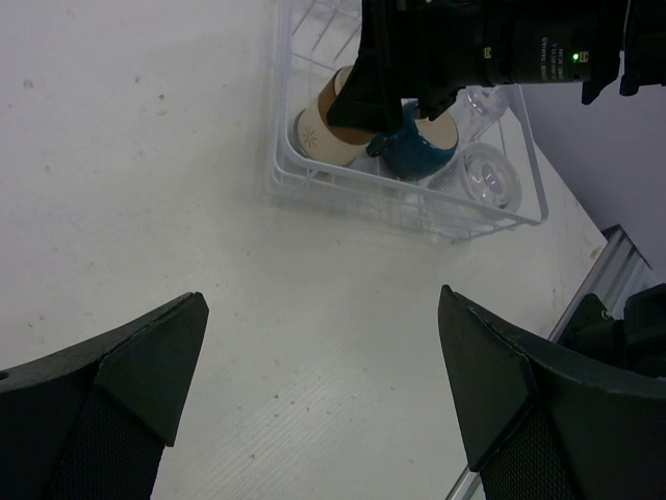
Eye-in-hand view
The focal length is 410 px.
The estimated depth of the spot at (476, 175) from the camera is 17.5 in.
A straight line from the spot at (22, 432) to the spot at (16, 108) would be 15.0 in long.
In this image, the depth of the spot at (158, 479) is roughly 11.7 in.
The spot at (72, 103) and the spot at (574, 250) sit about 27.3 in from each other.
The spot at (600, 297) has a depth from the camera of 24.8 in.
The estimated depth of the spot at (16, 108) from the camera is 13.3 in.
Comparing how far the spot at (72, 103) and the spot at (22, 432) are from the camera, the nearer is the spot at (22, 432).
